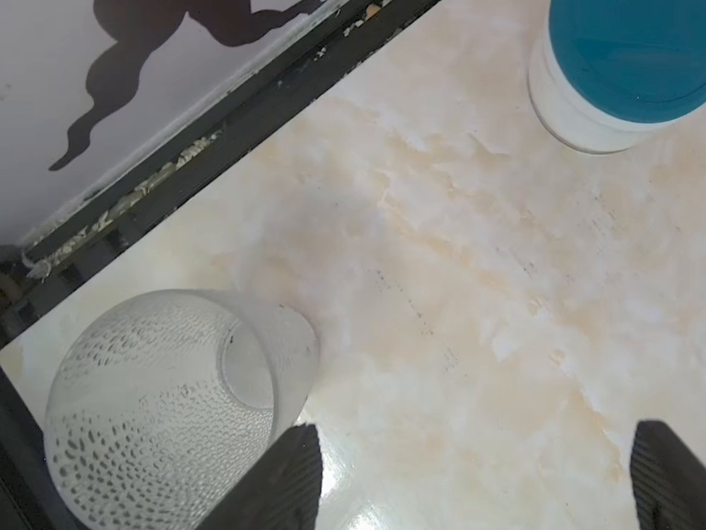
the surface at <538, 404> z distance from camera:
257 millimetres
the surface at <668, 387> z distance from camera:
242 millimetres
the surface at <297, 219> z distance from camera:
283 millimetres
